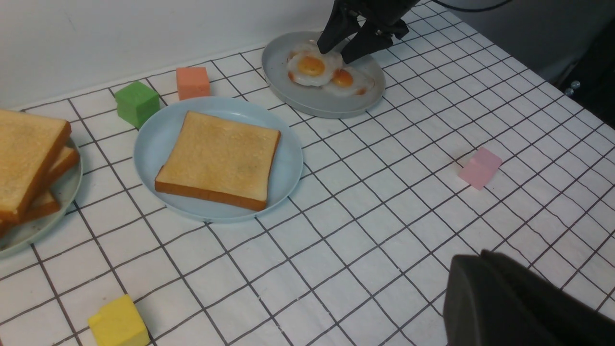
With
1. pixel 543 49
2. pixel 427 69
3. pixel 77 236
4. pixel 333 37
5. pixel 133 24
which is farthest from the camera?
pixel 543 49

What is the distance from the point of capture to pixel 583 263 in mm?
526

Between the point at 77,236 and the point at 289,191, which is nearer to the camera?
the point at 77,236

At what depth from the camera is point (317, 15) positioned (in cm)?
72.2

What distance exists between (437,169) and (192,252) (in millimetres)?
335

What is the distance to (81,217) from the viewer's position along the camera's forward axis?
433mm

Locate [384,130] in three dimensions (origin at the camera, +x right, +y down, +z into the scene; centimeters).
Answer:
(10.4, -6.7, 61.0)

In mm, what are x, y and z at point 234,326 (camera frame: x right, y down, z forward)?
(-69, 134, 395)

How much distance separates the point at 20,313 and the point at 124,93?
0.838ft

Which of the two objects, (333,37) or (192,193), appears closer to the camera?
(192,193)

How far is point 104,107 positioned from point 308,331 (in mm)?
361

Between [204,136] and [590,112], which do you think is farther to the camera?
[590,112]

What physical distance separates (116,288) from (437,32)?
2.306 ft

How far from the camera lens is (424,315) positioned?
437mm

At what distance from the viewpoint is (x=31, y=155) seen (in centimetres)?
40.4

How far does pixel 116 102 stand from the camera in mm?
512

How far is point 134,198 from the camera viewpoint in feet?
1.508

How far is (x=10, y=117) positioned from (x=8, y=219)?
11.1 cm

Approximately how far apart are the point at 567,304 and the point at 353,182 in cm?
44.3

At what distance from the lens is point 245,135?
0.521 meters

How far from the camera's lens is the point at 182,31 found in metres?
0.582

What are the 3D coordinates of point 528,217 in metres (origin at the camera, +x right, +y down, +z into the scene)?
(0.279, 0.050, 0.558)

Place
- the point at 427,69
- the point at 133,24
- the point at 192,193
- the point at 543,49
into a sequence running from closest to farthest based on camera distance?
the point at 192,193 → the point at 133,24 → the point at 427,69 → the point at 543,49
